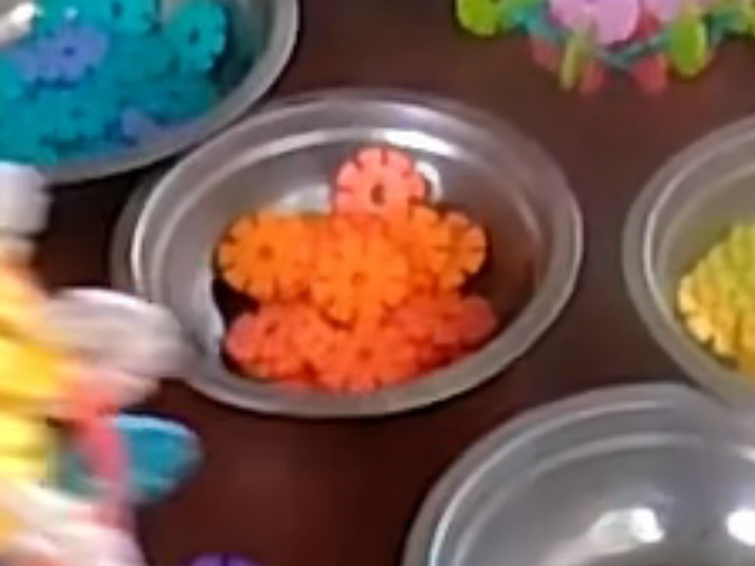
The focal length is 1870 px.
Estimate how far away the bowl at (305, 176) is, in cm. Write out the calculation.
Opposite edges: (111, 255), (585, 255)
Actual size ~ 15.6 cm
Size in pixels = 585 - 111 = 474 px
Distance = focal length * actual size / size in pixels = 1870 * 15.6 / 474 = 61.5 cm
